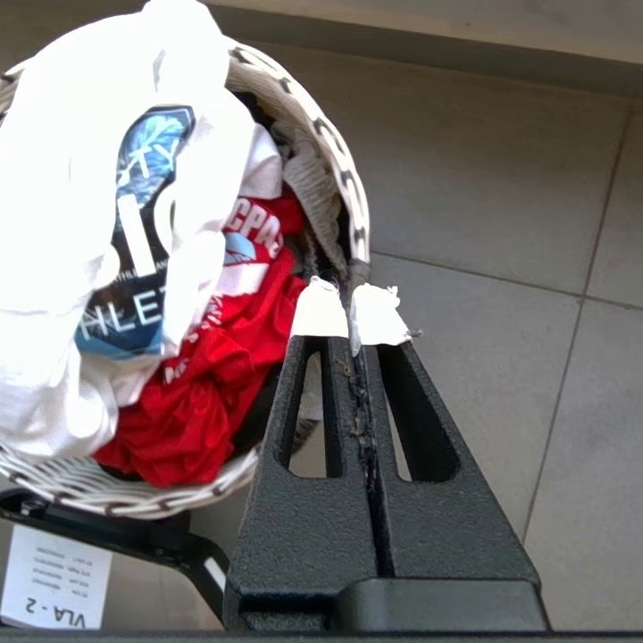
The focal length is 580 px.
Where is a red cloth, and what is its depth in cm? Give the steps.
Location: (172, 447)
Edge pixels: (147, 481), (300, 209)
Span in pixels = √((300 − 147)² + (481 − 209)²) = 312 px
Physical span ≈ 22.6 cm
Depth = focal length × physical span ÷ span in pixels = 580 × 22.6 ÷ 312 = 42.0 cm
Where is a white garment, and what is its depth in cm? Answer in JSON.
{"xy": [26, 255], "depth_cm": 28.1}
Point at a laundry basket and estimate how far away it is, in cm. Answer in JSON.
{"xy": [69, 480], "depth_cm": 44.2}
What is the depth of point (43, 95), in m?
0.313
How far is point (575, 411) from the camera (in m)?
0.658
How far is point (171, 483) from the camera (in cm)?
39.9
